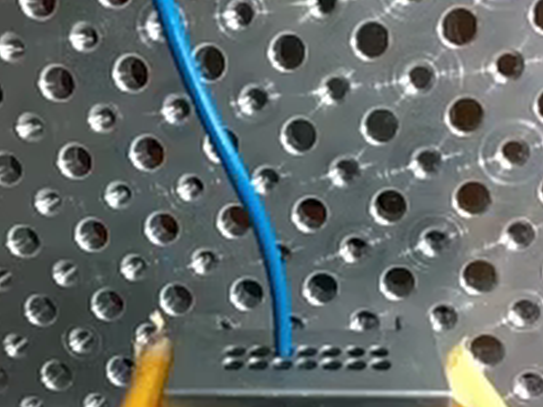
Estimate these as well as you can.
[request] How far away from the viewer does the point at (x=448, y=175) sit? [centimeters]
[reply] 19.5
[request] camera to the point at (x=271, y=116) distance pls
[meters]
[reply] 0.200
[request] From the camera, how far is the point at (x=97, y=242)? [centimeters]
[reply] 22.2
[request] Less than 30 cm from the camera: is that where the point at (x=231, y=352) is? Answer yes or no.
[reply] Yes.
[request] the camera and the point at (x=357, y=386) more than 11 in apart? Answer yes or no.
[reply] No.
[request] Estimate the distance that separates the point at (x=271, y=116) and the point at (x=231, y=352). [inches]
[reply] 3.3
